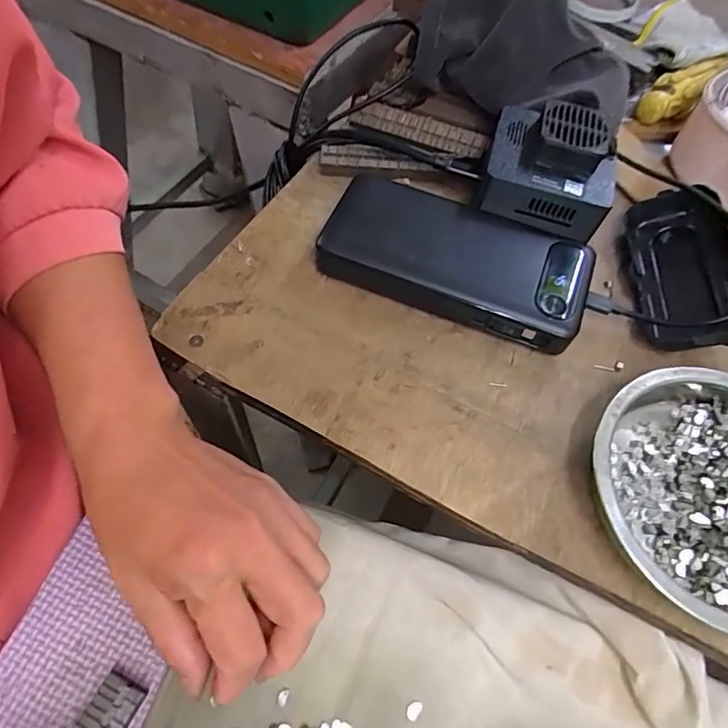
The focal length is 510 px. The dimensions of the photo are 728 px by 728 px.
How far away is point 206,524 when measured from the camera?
7.90 inches

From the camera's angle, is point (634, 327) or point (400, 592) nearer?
point (400, 592)

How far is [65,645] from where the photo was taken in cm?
23.5

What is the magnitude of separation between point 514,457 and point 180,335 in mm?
191

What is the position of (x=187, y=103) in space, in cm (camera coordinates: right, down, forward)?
(-48.1, -71.1, 139.7)

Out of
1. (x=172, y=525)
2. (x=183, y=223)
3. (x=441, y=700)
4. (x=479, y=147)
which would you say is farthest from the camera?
(x=183, y=223)

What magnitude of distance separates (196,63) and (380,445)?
461mm

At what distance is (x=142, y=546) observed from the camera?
19.6cm

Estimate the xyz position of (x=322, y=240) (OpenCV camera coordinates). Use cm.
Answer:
(-2.4, -7.2, 29.7)

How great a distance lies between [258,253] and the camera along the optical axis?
1.036 feet

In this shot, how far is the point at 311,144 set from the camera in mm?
361

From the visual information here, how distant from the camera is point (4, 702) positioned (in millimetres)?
223

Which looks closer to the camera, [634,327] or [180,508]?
[180,508]

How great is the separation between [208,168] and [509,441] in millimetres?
1142

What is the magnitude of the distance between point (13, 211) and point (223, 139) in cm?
88.5

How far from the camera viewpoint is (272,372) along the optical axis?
0.910 ft

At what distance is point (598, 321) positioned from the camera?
0.304 metres

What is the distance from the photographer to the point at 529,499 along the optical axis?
25.4 centimetres

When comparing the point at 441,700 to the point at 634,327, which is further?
the point at 634,327

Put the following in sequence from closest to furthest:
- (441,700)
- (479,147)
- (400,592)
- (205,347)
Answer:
(441,700) < (400,592) < (205,347) < (479,147)

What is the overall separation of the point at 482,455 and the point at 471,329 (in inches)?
2.95

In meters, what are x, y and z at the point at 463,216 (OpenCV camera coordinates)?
(0.059, -0.088, 0.306)

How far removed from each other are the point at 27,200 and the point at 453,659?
29.3 cm
